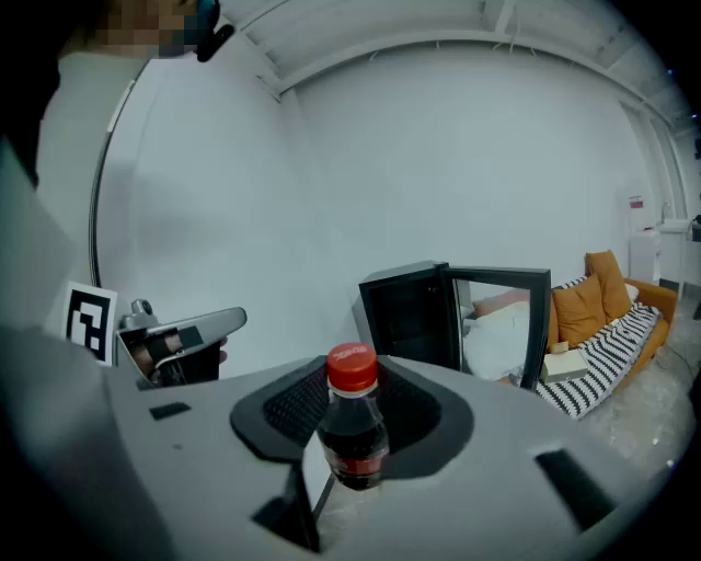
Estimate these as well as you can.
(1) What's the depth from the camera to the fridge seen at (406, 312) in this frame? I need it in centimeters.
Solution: 97.9
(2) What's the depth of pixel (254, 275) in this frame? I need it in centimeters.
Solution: 62.5
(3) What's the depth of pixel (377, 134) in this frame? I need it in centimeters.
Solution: 89.8
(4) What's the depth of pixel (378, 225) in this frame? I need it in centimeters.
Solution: 99.6
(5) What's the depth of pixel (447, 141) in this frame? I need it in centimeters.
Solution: 79.1
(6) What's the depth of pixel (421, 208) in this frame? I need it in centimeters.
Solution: 91.4
